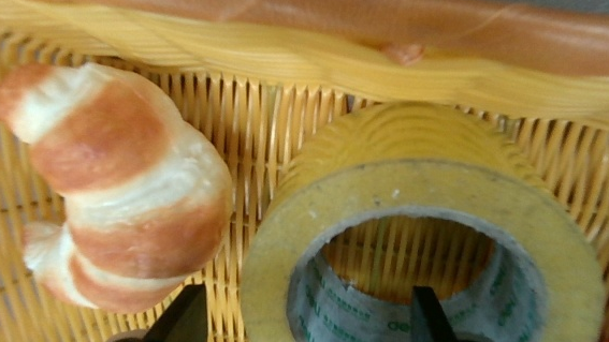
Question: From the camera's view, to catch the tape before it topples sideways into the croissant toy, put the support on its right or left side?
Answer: left

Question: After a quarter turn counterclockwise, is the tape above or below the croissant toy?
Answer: above

